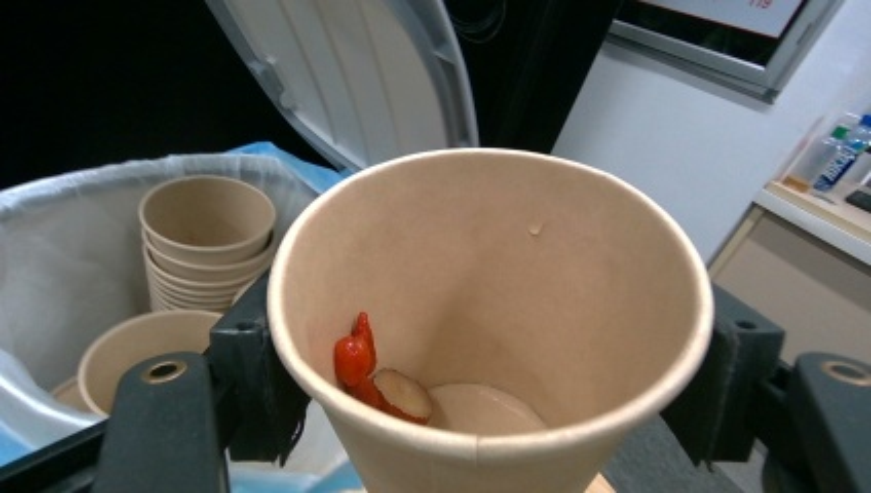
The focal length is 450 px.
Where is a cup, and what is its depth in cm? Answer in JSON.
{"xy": [494, 309], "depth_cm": 13.9}
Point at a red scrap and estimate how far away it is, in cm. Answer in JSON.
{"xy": [354, 360], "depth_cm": 9.5}
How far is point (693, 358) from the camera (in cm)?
6.1
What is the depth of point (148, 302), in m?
0.309
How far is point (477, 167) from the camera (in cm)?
10.6
